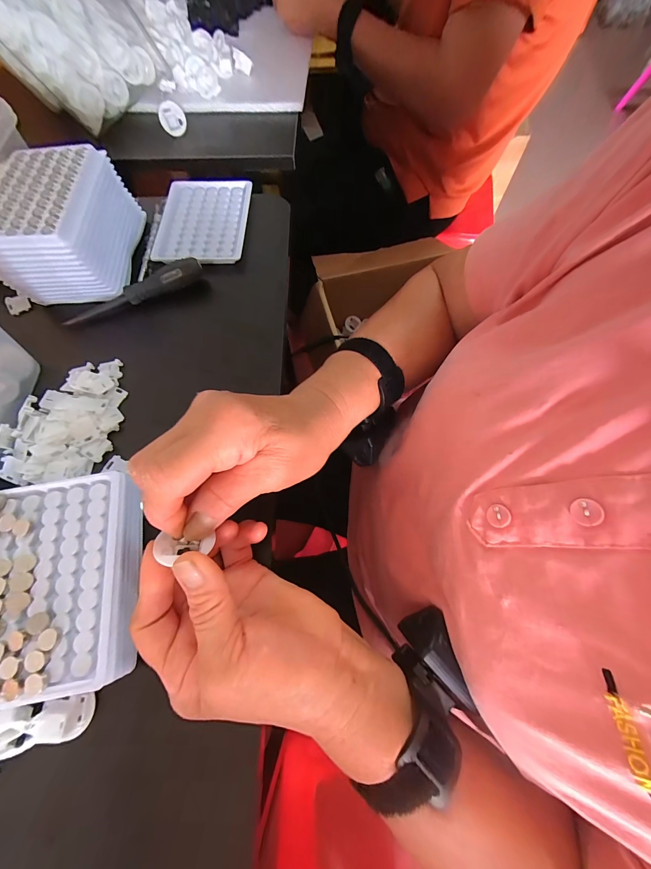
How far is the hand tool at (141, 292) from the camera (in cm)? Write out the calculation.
Opposite edges: (62, 324), (202, 268)
Real size parallel to the image plane ≈ 15.0 cm
Size in pixels = sqrt((202 - 62)^2 + (324 - 268)^2) = 151 px
Focal length ≈ 310 px
Distance from the camera = focal length * real size / size in pixels = 310 * 15.0 / 151 = 30.8 cm
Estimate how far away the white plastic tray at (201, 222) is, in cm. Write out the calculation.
Opposite edges: (159, 224), (247, 223)
Real size parallel to the image plane ≈ 10.0 cm
Size in pixels = sqrt((247 - 159)^2 + (224 - 223)^2) = 88 px
Distance from the camera = focal length * real size / size in pixels = 310 * 10.0 / 88 = 35.2 cm
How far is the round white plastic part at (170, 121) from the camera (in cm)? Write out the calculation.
Opposite edges: (172, 100), (172, 137)
Real size parallel to the image plane ≈ 4.8 cm
Size in pixels = 137 - 100 = 37 px
Distance from the camera = focal length * real size / size in pixels = 310 * 4.8 / 37 = 40.2 cm
